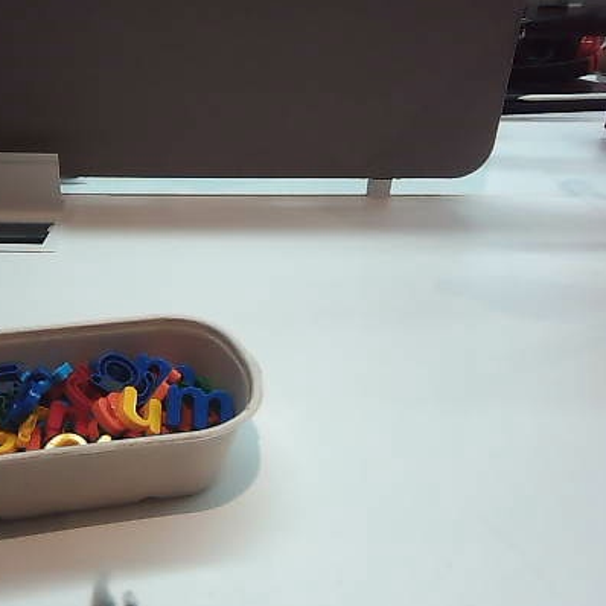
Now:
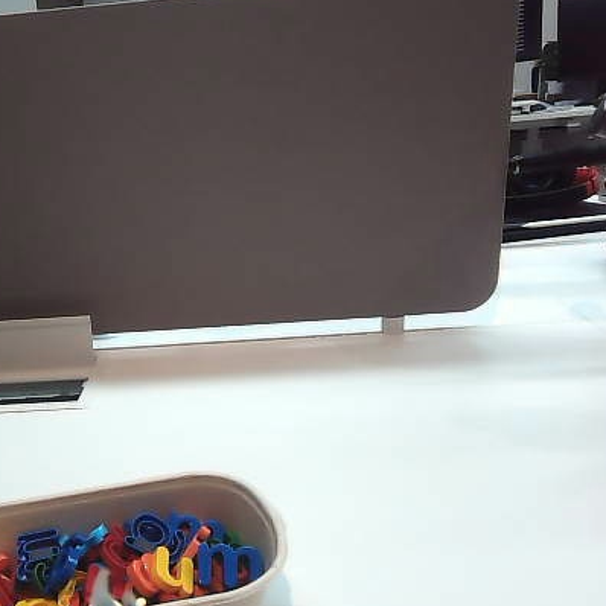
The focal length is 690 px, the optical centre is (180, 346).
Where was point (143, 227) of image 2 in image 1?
[122, 56]
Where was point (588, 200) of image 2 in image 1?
[587, 77]
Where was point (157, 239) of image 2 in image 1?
[136, 72]
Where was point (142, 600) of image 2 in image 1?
[107, 437]
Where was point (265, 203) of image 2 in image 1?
[258, 38]
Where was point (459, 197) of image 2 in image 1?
[467, 48]
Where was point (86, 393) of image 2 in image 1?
[51, 237]
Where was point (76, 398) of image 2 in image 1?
[41, 241]
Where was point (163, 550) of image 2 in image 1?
[131, 390]
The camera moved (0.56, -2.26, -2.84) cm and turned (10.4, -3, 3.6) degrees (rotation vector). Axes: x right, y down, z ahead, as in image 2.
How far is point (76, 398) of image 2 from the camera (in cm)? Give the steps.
In image 1: (41, 241)
Lens distortion: small
Corrected for the turn = (41, 241) rotated by (-10.4, 3, -3.6) degrees = (77, 375)
Disparity in y = 375 − 398 = -23 px
Pixels from centre = 375 − 346 = 29 px
Depth = (focal length × move down − pixels from centre × move ahead) ÷ disparity = (690 × (-2.26) − 29 × (-2.84)) ÷ (-23) = (-1559.4 − (-82.36)) ÷ (-23) = -1477.04 ÷ (-23) = 64.2 cm
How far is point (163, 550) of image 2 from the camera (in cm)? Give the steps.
In image 1: (131, 390)
Lens distortion: small
Corrected for the turn = (131, 390) rotated by (-10.4, 3, -3.6) degrees = (173, 520)
Disparity in y = 520 − 550 = -30 px
Pixels from centre = 520 − 346 = 174 px
Depth = (focal length × move down − pixels from centre × move ahead) ÷ disparity = (690 × (-2.26) − 174 × (-2.84)) ÷ (-30) = (-1559.4 − (-494.16)) ÷ (-30) = -1065.24 ÷ (-30) = 35.5 cm
